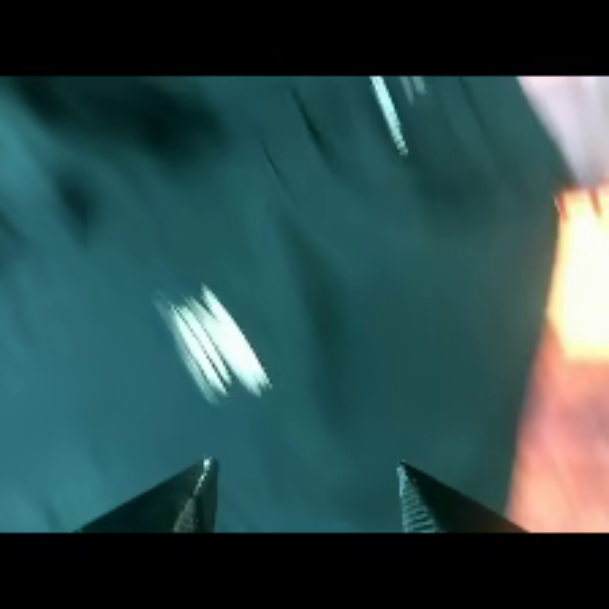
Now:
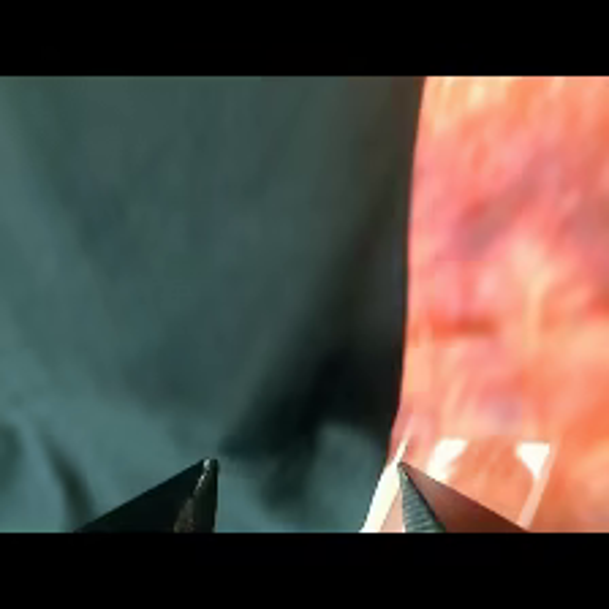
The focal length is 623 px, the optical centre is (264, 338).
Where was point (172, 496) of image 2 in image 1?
on the gripper
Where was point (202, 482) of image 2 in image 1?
on the gripper
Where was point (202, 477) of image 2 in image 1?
on the gripper
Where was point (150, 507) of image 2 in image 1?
on the gripper
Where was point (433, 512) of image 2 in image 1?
on the gripper
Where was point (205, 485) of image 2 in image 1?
on the gripper
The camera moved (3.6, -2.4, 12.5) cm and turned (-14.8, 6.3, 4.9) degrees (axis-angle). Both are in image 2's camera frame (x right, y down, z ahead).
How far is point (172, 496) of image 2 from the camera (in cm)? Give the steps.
Match in image 1: it moves with the camera, so can't triangulate
Estimated depth ≈ 15.9 cm
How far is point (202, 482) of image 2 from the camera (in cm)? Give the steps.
Match in image 1: it moves with the camera, so can't triangulate
Estimated depth ≈ 17.5 cm
